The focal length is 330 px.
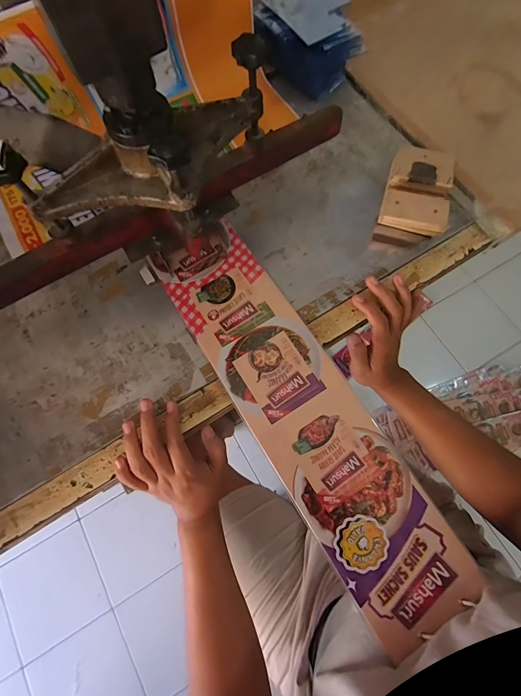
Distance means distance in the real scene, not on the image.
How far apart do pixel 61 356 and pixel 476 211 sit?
0.59 m

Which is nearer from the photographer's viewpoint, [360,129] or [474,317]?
[360,129]

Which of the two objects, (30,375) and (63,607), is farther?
(63,607)

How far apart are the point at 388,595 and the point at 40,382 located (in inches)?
17.82

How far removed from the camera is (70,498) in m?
0.37

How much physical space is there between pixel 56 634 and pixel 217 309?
1.30 meters

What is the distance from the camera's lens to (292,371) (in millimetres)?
398

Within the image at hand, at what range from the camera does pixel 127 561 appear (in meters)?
1.17

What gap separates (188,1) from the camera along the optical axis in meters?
0.46

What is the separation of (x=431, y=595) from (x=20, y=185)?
55.0 cm

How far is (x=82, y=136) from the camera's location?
1.163 feet

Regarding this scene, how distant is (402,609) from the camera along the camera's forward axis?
335mm

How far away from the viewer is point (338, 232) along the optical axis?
454 millimetres

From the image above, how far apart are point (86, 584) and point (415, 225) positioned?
4.646 ft

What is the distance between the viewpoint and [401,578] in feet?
1.12

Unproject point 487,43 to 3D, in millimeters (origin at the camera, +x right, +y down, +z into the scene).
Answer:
(391, -526, 575)

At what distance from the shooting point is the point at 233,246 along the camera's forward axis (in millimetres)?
455

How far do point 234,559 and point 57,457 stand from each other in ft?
1.06

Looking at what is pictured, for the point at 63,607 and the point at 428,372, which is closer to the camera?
the point at 63,607

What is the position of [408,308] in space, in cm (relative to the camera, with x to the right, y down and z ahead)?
(19.0, -5.1, 42.8)

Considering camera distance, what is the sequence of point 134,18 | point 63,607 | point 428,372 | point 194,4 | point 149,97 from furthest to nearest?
1. point 428,372
2. point 63,607
3. point 194,4
4. point 149,97
5. point 134,18

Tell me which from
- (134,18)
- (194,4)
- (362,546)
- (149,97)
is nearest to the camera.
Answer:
(134,18)

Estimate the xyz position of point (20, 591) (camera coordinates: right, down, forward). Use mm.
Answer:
(-796, 804, 1103)
